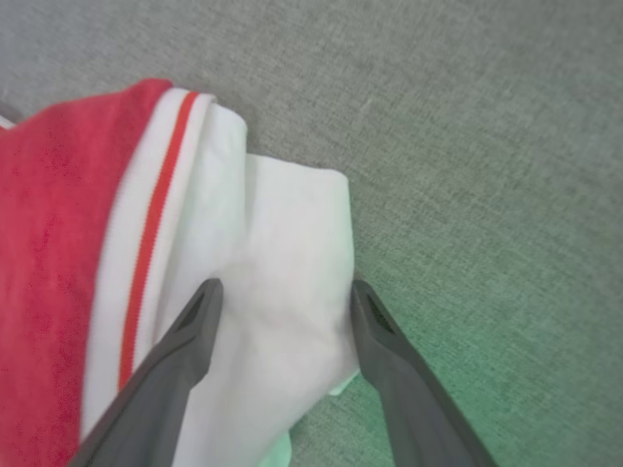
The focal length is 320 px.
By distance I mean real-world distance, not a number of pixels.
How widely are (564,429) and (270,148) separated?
13.1 cm

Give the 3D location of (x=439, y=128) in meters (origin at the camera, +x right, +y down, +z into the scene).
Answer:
(0.041, -0.033, 0.105)

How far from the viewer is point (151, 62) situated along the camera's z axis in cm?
11.7

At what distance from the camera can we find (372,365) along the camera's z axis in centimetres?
8.2

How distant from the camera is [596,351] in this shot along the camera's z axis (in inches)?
3.99

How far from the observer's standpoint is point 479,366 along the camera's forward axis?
10.5cm

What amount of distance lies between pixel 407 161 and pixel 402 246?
28mm

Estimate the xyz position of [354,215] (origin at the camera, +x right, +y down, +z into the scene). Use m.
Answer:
(0.014, -0.006, 0.108)

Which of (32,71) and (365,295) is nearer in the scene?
(365,295)

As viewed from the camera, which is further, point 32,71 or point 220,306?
point 32,71

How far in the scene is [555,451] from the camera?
0.340ft

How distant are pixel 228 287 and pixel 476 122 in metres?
0.094

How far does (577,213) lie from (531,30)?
0.193 feet

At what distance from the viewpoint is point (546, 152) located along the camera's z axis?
102 millimetres

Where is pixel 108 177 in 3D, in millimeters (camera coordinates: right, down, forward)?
(-64, -18, 94)

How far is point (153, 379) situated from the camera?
0.065 metres

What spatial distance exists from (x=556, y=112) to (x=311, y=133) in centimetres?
7.5

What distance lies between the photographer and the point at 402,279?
0.350 ft

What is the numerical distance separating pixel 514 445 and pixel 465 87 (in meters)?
0.115

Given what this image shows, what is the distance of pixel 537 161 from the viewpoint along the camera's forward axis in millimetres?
102
